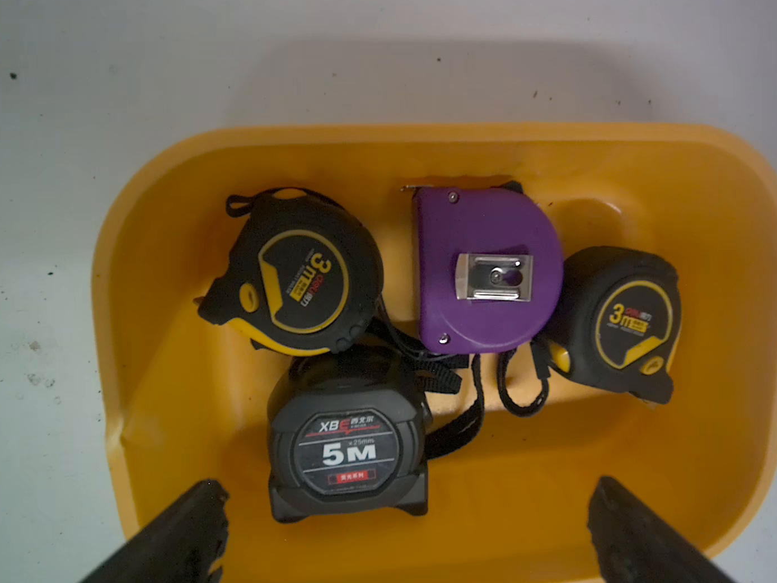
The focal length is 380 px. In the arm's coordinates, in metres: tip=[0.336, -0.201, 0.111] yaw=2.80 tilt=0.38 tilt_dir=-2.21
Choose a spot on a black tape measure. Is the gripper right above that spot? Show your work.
Black tape measure: pixel (296, 293)
Where the gripper would land: (390, 401)
Gap right in the picture ≈ -0.037 m
Gap up in the picture ≈ 0.040 m
Picture right, in the arm's axes = (cos(yaw), sin(yaw)) = (cos(2.80), sin(2.80)) = (-0.942, 0.335)
Picture up, in the arm's axes = (-sin(yaw), cos(yaw)) = (-0.335, -0.942)
Move = gap right * picture right + gap up * picture up = -0.037 * (-0.942, 0.335) + 0.040 * (-0.335, -0.942) = (0.021, -0.050) m
New position = tip + move = (0.336, -0.201) + (0.021, -0.050) = (0.357, -0.251) m
Length of the move = sqrt(0.021^2 + (-0.050)^2) = 0.054 m
Lined up (within 0.02 m)? 0.054 >= 0.02, so no
